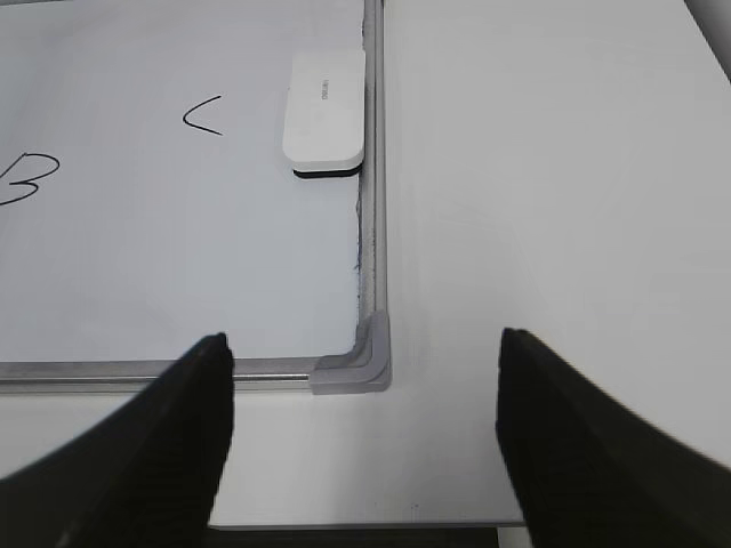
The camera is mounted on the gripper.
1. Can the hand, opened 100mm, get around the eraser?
yes
